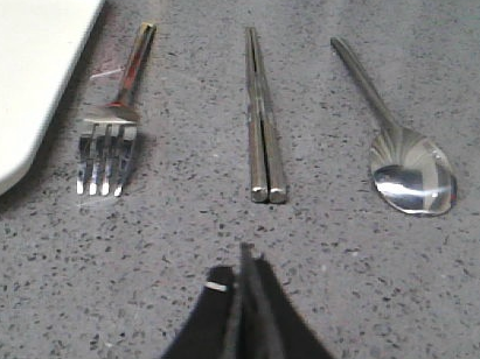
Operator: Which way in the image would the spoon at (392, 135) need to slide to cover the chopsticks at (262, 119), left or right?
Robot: left
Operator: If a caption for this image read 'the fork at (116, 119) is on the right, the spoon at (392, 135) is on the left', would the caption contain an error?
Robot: yes
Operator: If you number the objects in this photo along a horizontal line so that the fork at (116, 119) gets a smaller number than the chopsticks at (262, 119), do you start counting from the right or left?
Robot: left
